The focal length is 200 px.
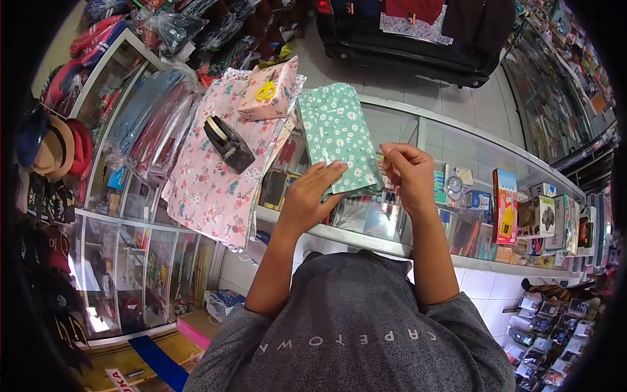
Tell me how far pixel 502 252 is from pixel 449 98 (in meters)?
1.682

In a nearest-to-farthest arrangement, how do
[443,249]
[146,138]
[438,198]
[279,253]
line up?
[443,249], [279,253], [146,138], [438,198]

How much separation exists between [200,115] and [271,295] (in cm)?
57.9

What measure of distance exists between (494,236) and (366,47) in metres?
1.459

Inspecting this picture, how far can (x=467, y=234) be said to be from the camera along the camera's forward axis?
53.6 centimetres

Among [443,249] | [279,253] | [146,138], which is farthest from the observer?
[146,138]

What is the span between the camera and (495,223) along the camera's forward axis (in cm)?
34.5

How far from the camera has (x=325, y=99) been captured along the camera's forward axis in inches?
16.58

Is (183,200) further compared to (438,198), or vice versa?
(438,198)

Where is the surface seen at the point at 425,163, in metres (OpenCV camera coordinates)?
(0.170, -0.048, 0.294)

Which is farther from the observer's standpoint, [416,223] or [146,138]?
[146,138]

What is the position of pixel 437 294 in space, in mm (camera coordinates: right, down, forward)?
(230, 201, 310)

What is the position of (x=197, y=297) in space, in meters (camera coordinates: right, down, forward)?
(-1.051, 0.894, 1.297)

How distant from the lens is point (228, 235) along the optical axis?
18.06 inches

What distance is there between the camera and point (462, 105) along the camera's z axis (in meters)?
1.519

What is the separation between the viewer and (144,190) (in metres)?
0.829

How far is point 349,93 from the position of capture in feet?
1.366

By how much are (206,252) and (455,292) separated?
1.668 meters

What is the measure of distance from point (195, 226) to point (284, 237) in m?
0.290

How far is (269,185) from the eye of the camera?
2.222ft

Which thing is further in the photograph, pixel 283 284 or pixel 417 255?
pixel 283 284

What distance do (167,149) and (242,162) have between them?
31.2 cm

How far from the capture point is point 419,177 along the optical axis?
285 millimetres
